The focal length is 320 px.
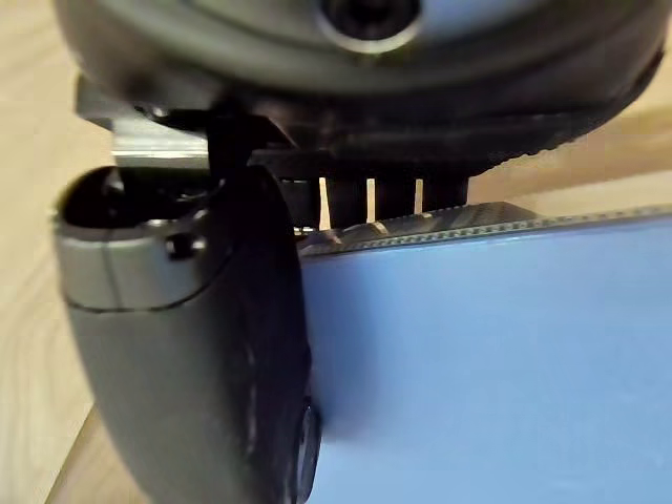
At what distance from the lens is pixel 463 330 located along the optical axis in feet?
0.252

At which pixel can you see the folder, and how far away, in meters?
(503,356), 0.077 meters

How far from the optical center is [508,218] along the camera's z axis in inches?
2.76

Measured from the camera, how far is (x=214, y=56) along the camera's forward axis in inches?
1.63

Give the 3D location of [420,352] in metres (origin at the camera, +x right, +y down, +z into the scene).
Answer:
(0.020, 0.024, 0.081)

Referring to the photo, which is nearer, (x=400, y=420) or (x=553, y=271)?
(x=553, y=271)

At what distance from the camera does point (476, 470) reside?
91 mm

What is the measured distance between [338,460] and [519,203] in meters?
0.090

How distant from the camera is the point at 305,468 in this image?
84 millimetres

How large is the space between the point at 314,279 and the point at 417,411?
0.046m

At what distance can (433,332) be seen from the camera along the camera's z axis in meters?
0.078

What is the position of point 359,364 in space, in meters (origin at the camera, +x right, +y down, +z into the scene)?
(0.004, 0.029, 0.085)

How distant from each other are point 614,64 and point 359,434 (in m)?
0.098

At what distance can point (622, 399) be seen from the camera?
7.5 centimetres

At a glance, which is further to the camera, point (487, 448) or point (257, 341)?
point (487, 448)

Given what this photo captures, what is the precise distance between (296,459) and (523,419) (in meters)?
0.058

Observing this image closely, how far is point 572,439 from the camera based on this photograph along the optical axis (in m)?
0.081
